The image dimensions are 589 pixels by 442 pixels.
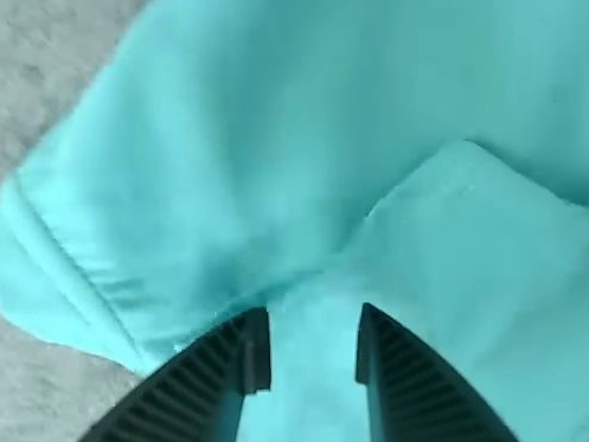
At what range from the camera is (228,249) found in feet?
0.54

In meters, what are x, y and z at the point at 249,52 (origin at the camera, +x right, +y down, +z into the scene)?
(-0.013, -0.047, 0.152)

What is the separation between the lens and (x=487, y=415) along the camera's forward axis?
91 mm

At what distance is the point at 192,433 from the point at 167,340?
0.08 m

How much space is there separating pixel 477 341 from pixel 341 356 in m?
0.04

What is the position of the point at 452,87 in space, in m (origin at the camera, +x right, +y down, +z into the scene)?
(0.046, -0.039, 0.156)

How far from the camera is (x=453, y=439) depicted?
8.6 centimetres

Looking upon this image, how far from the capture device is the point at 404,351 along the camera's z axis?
113mm

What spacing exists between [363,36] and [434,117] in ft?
0.10

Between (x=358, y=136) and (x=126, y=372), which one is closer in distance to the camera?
(x=358, y=136)

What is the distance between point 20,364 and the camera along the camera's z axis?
0.20m

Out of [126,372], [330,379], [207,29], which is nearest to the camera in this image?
[207,29]

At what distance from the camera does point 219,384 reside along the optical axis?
0.10 m

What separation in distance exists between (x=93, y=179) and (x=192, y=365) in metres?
0.07

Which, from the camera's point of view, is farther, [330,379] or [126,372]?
[126,372]

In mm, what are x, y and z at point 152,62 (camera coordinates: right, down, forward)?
(-39, -43, 149)

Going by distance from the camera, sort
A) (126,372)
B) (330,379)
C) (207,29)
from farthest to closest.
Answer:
(126,372) > (330,379) > (207,29)

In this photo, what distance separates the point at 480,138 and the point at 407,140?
0.02 meters

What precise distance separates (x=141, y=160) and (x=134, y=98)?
0.055ft

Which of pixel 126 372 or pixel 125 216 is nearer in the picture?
pixel 125 216

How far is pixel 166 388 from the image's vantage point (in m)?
0.10

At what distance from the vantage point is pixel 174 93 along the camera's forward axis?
151mm

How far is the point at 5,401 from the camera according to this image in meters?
0.21
